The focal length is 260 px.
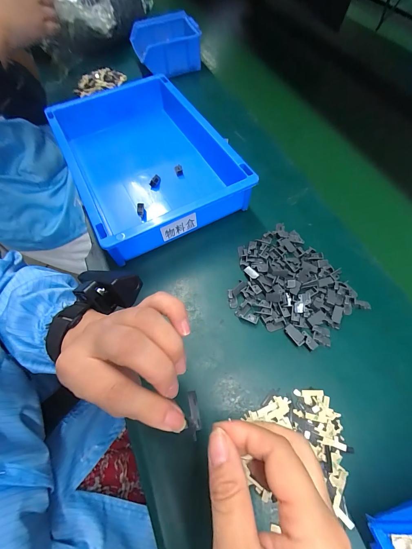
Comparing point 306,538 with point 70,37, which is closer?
point 306,538

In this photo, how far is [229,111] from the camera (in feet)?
2.046

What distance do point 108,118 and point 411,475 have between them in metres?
0.638

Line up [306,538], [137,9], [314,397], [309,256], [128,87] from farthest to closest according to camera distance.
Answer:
[137,9] → [128,87] → [309,256] → [314,397] → [306,538]

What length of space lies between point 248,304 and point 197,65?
0.575m

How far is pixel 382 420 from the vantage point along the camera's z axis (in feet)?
0.862

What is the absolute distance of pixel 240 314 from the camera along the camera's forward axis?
1.046 feet

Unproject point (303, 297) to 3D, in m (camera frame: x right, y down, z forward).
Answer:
(0.116, 0.028, 0.313)

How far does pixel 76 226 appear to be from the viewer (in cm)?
69.4

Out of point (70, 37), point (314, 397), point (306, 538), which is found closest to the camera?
point (306, 538)

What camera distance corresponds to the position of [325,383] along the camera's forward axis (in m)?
0.279

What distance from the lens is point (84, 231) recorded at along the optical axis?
713 millimetres

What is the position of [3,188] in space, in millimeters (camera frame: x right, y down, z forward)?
(-469, -200, 609)

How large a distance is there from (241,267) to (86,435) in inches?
11.29

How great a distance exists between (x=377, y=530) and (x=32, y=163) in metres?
0.831

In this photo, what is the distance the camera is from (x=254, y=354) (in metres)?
0.297

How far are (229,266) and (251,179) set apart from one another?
0.375 ft

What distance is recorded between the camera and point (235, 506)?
12.2 cm

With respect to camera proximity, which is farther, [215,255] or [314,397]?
[215,255]

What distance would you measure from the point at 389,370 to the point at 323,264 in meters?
0.137

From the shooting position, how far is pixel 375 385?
276 millimetres

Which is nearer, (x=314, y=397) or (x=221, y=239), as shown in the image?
(x=314, y=397)

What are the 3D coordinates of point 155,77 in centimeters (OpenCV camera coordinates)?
(-8.7, -34.0, 45.4)
